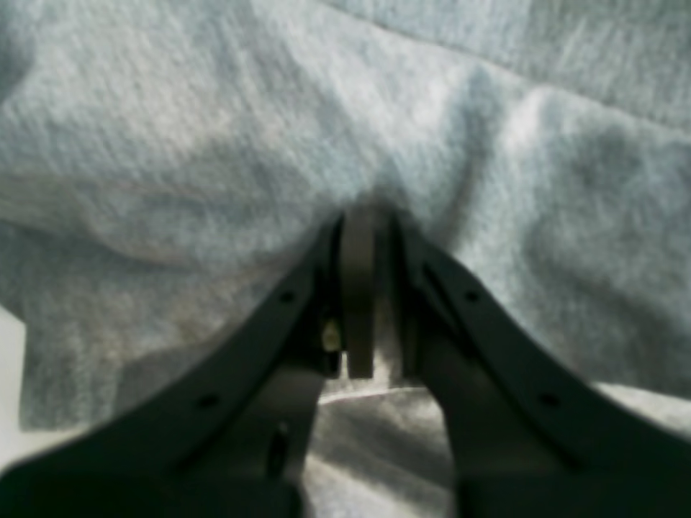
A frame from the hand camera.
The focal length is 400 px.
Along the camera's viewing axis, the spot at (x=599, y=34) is 9.2 centimetres out.
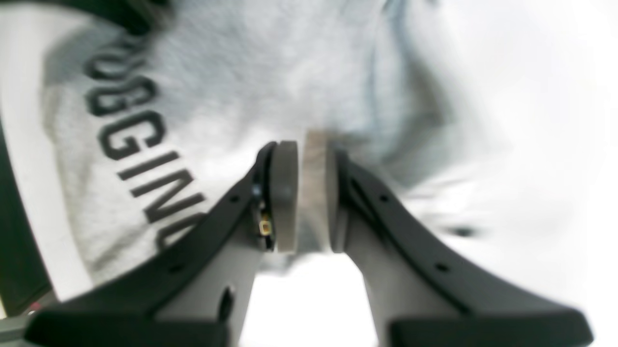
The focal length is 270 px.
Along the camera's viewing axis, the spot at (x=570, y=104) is 15.1 centimetres out.
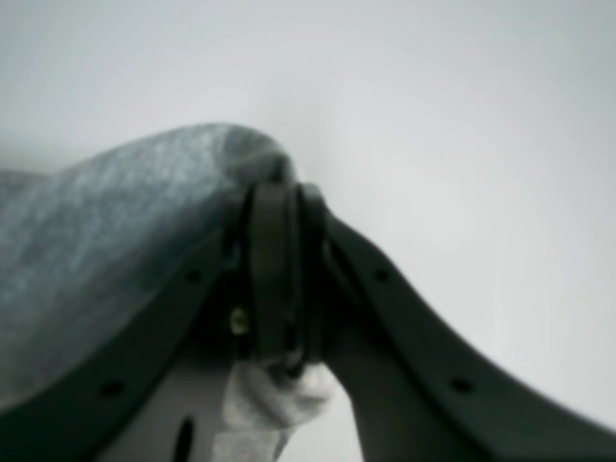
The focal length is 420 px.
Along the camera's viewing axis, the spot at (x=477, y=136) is 26.2 centimetres out.
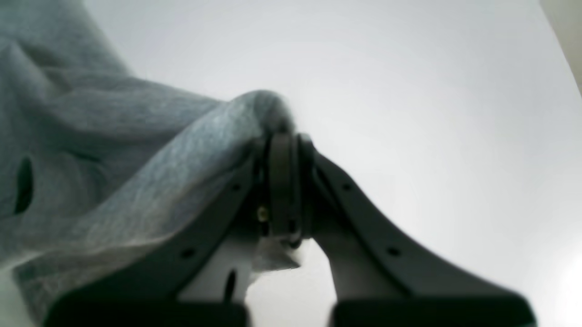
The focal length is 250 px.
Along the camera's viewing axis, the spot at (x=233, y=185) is 8.7 centimetres out.
